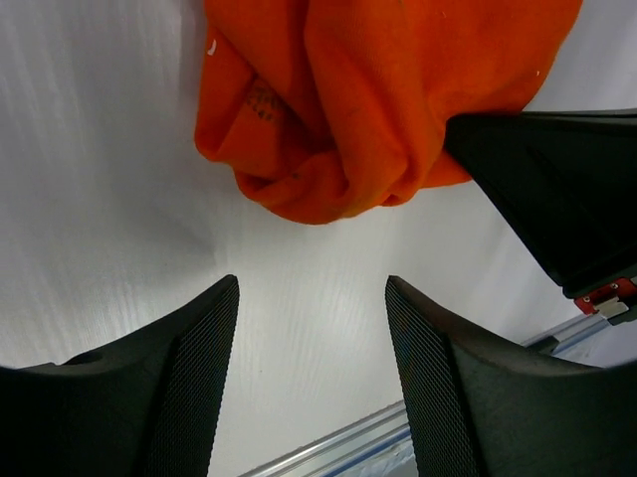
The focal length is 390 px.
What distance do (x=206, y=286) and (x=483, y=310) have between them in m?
0.238

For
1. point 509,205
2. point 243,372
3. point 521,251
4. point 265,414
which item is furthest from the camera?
point 521,251

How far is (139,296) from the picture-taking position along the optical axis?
0.146 m

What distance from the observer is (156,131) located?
118 mm

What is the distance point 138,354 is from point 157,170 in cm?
6.6

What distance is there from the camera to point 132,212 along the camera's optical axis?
0.128 metres

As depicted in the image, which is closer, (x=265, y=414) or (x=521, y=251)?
(x=265, y=414)

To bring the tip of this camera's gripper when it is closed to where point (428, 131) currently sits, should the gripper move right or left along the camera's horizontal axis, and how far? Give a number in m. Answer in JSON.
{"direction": "right", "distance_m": 0.038}

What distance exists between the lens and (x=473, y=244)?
250 mm

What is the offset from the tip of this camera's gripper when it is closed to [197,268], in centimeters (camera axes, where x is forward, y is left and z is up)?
(0.3, 4.4, 0.7)

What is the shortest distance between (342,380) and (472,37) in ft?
0.690

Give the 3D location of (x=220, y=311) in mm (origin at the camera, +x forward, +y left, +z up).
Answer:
(126, 32, -23)

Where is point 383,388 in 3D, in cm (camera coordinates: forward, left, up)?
(29.7, -4.9, -11.3)

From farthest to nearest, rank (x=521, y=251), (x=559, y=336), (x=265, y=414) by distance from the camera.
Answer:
(x=559, y=336), (x=521, y=251), (x=265, y=414)

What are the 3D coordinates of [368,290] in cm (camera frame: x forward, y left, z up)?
(21.8, -2.8, -2.8)

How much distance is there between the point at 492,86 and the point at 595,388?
0.118 metres

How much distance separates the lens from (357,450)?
33.9cm

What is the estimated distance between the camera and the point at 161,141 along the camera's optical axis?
12.0cm

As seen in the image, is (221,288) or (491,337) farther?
(221,288)

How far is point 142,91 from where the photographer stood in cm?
11.0

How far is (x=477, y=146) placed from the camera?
158mm

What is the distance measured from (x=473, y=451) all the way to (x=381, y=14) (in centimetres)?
10.1

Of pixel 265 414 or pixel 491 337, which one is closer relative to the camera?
pixel 491 337

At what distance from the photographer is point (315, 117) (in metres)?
0.118

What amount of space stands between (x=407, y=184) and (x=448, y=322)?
0.050m

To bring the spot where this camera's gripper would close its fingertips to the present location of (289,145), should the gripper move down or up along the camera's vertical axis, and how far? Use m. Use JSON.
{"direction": "up", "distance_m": 0.048}

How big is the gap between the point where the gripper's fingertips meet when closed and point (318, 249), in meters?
0.034
